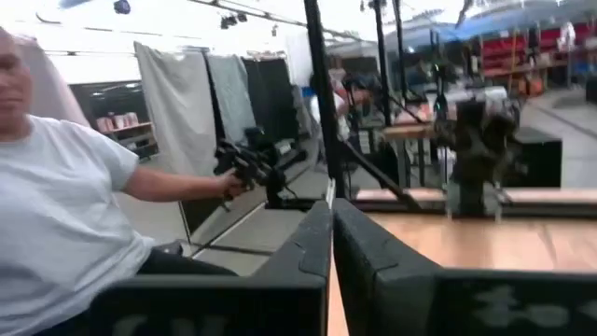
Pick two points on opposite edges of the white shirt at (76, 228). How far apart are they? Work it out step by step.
Physical size ≈ 48.2 cm
Edges: (76, 124), (76, 314)
Apparent size = 314 − 124 = 190 px
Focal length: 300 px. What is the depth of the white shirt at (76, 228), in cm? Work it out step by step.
Depth = focal length × physical size / apparent size = 300 × 48.2 / 190 = 76.1 cm
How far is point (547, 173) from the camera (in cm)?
198.4
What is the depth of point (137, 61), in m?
2.124
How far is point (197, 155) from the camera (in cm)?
271.2
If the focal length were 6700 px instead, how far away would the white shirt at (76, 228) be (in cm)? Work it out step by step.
Depth = focal length × physical size / apparent size = 6700 × 48.2 / 190 = 1699.7 cm
